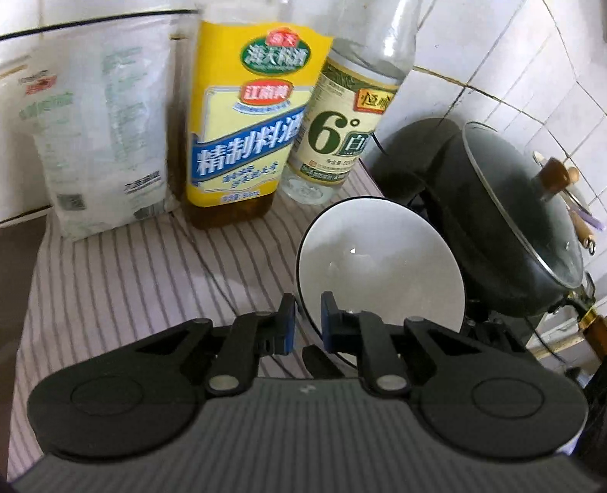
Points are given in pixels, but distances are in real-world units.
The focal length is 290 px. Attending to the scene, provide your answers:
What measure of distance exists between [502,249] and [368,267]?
0.138 meters

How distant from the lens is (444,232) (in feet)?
0.912

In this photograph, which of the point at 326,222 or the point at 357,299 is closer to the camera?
the point at 326,222

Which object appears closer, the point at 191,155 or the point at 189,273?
the point at 191,155

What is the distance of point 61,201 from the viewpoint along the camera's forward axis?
138 mm

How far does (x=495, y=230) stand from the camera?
8.75 inches

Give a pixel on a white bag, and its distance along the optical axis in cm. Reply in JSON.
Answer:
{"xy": [99, 138], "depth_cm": 13.5}

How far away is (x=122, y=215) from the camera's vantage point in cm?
17.2

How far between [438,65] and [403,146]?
14.3 cm

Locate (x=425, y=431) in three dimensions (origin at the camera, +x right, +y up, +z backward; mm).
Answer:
(24, -37, -44)

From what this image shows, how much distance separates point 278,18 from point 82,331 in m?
0.223

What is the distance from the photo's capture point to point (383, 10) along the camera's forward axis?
0.133 meters

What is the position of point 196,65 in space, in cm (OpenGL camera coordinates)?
(-5.2, 8.8, -11.3)

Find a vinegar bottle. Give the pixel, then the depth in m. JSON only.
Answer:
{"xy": [341, 123], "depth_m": 0.191}

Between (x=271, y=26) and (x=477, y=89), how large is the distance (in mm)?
380

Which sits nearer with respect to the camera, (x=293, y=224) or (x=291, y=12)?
(x=291, y=12)

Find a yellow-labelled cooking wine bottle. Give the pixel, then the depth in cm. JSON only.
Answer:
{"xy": [245, 123], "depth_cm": 14.7}

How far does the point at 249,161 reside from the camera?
0.580 feet

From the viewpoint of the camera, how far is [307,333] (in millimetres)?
205

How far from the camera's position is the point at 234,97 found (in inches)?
5.06

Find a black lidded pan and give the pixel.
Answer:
(517, 227)
